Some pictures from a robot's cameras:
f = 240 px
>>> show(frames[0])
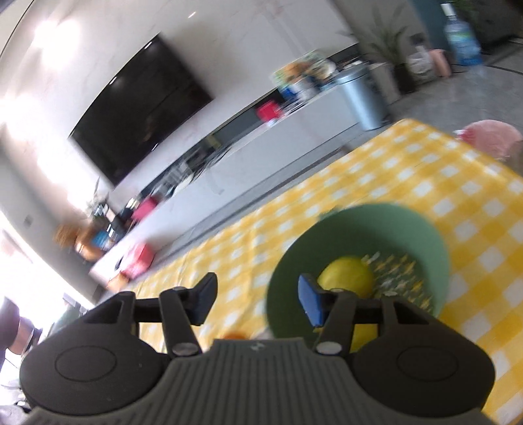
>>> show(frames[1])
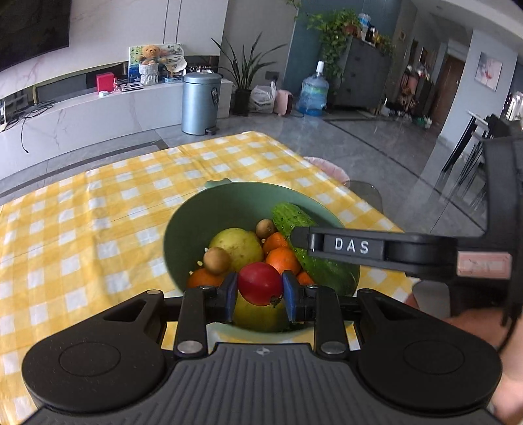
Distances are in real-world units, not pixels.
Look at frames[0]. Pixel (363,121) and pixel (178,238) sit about 1.67 m from each other.
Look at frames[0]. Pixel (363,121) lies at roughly 1.37 m from the camera.
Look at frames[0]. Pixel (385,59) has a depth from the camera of 1.38 m.
